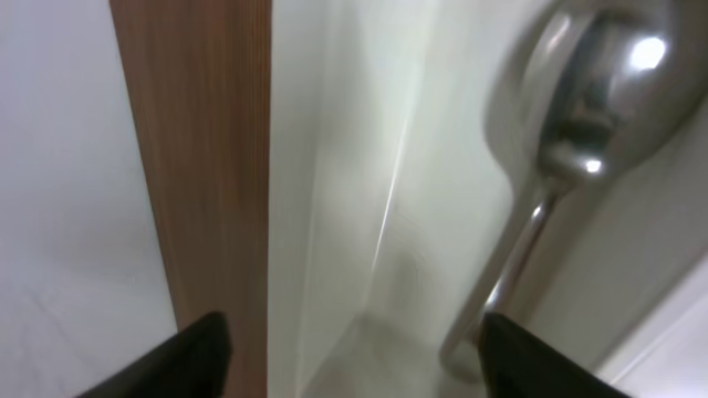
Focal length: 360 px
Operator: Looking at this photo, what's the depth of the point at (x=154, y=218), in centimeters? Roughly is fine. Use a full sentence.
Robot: The camera is separated from the point at (x=154, y=218) by 31 cm.
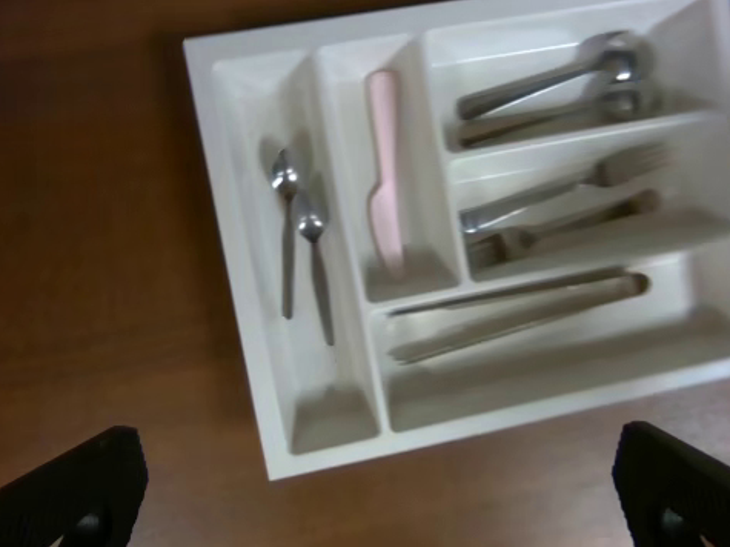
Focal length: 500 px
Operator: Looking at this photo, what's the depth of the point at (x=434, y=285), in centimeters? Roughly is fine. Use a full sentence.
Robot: The camera is separated from the point at (x=434, y=285) by 40 cm.
